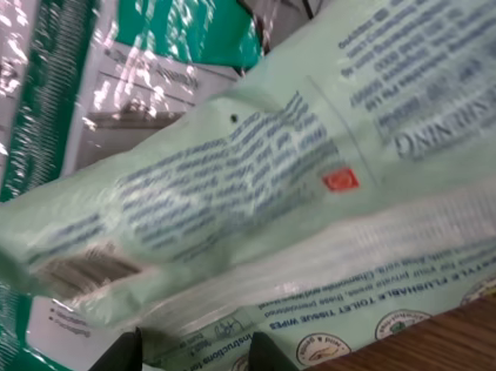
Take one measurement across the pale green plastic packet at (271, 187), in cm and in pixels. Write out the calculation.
Actual size: about 6.4 cm
Edges: (232, 90), (339, 354)
Size in the image = sqrt((339 - 232)^2 + (354 - 90)^2) = 285 px
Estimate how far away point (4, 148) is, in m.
0.12
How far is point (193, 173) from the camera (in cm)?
7.9
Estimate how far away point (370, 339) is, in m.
0.08
